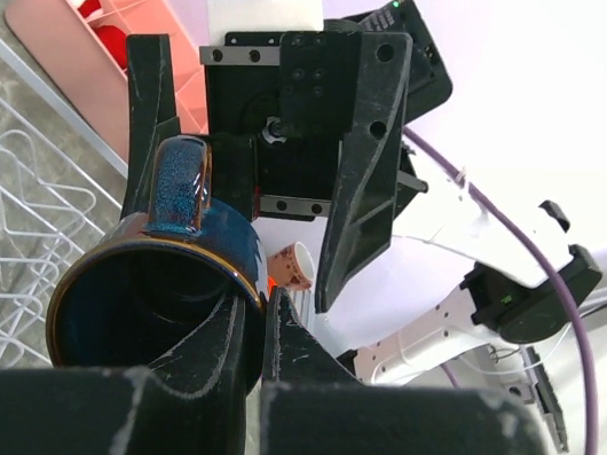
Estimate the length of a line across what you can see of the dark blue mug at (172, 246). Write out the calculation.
Actual size ≈ 6.0 cm
Endpoints: (61, 278), (250, 225)
Size in the image = sqrt((250 - 61)^2 + (278 - 225)^2) = 196 px
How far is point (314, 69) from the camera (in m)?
0.211
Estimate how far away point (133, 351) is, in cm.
15.4
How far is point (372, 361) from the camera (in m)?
0.596
